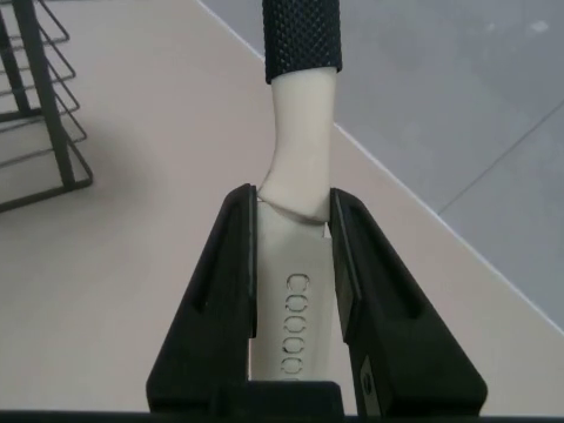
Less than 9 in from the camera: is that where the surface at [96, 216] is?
Nope.

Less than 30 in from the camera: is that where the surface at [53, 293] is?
Yep.

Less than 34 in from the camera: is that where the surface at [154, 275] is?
Yep.

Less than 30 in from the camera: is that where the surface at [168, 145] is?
Yep.

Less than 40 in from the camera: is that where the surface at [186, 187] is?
Yep.

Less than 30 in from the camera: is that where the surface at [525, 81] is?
Yep.

